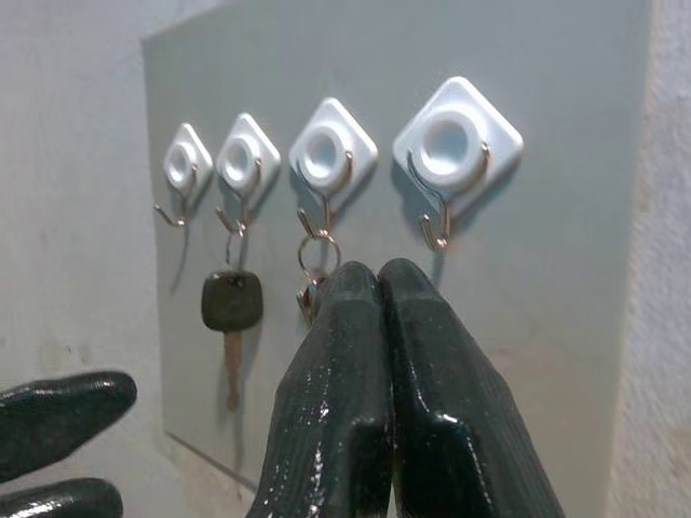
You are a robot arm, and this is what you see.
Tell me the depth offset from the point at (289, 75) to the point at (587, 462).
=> My estimate is -71 millimetres.
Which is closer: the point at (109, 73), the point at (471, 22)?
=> The closer one is the point at (471, 22).
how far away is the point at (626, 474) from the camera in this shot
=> It's roughly 138 millimetres from the lens.
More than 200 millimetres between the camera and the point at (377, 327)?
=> no
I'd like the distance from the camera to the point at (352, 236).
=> Somewhere near 198 millimetres.
